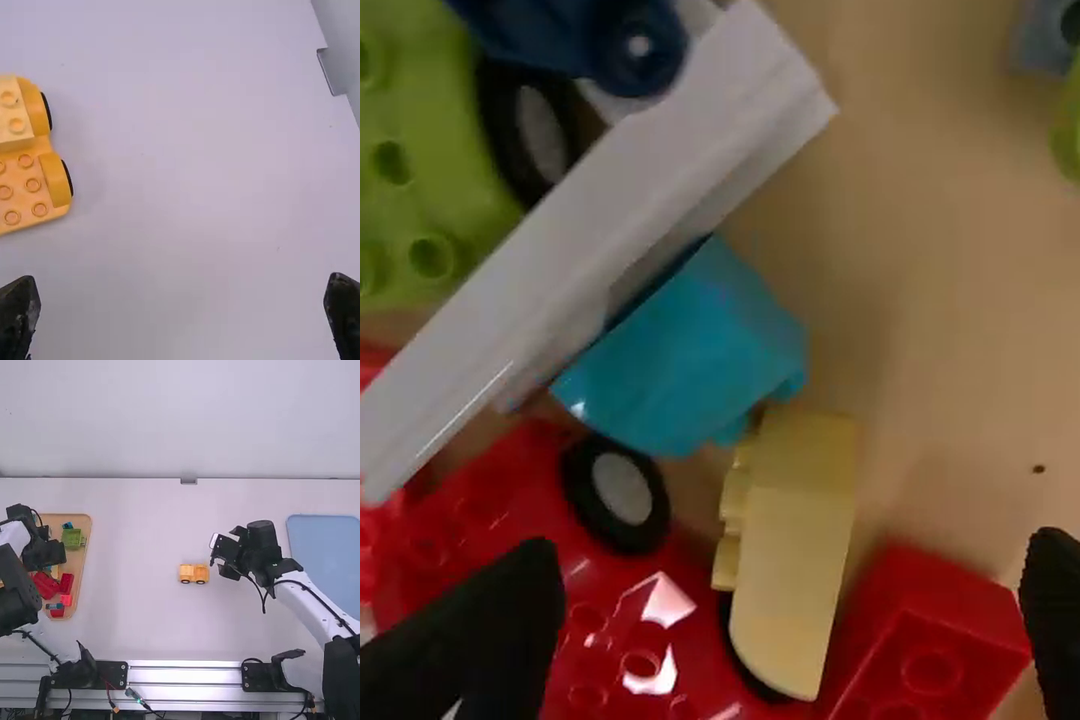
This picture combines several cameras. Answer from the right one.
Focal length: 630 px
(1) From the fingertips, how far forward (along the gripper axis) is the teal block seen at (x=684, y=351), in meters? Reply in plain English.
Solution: Along the gripper's pointing direction, the teal block seen at (x=684, y=351) lies ahead of the fingertips by 0.024 m.
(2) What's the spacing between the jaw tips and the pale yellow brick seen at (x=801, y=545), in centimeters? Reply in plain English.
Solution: Straight-line range from the fingertips to the pale yellow brick seen at (x=801, y=545): 1.5 cm.
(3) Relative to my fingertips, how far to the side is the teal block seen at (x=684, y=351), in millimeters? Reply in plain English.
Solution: The left/right gap between the gripper fingers and the teal block seen at (x=684, y=351) measures 18 mm to the left.
